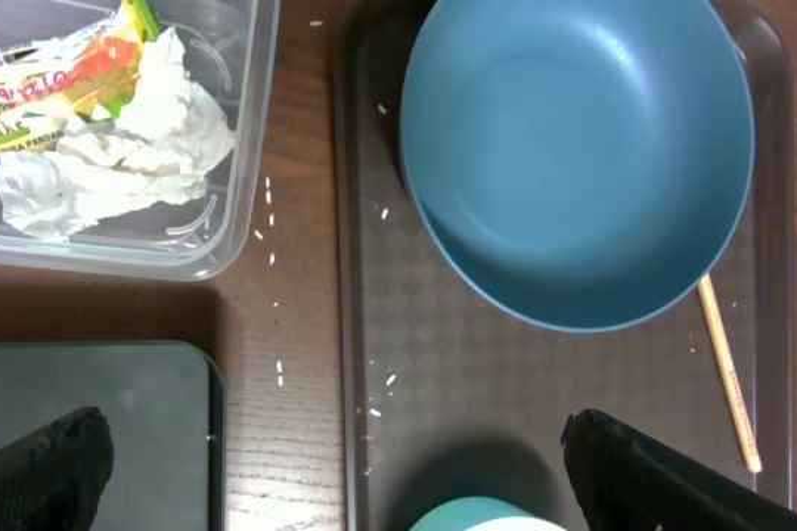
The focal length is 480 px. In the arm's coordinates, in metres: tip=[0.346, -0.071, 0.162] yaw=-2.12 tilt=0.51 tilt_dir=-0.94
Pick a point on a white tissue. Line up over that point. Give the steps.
White tissue: pixel (132, 162)
Going straight down, the gripper lands at: (269, 329)
Error right in the picture: about -0.065 m
Error up in the picture: about 0.079 m
Picture right, in the arm's axes = (cos(yaw), sin(yaw)) = (cos(-2.12), sin(-2.12)) = (-0.522, -0.853)
Picture up, in the arm's axes = (-sin(yaw), cos(yaw)) = (0.853, -0.522)
Move = error right * picture right + error up * picture up = -0.065 * (-0.522, -0.853) + 0.079 * (0.853, -0.522) = (0.101, 0.014) m
New position = tip + move = (0.346, -0.071) + (0.101, 0.014) = (0.447, -0.057) m
Length of the move = sqrt(0.101^2 + 0.014^2) = 0.102 m
Lined up before moving (within 0.02 m)? 0.102 >= 0.02, so no
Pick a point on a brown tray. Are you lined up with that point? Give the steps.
Brown tray: pixel (453, 429)
Going straight down, the gripper lands at: (269, 329)
Error right in the picture: about 0.107 m
Error up in the picture: about -0.060 m
Picture right, in the arm's axes = (cos(yaw), sin(yaw)) = (cos(-2.12), sin(-2.12)) = (-0.522, -0.853)
Picture up, in the arm's axes = (-sin(yaw), cos(yaw)) = (0.853, -0.522)
Move = error right * picture right + error up * picture up = 0.107 * (-0.522, -0.853) + (-0.060) * (0.853, -0.522) = (-0.107, -0.060) m
New position = tip + move = (0.346, -0.071) + (-0.107, -0.060) = (0.239, -0.131) m
Length of the move = sqrt((-0.107)^2 + (-0.060)^2) = 0.123 m
Lined up (within 0.02 m)? 0.123 >= 0.02, so no
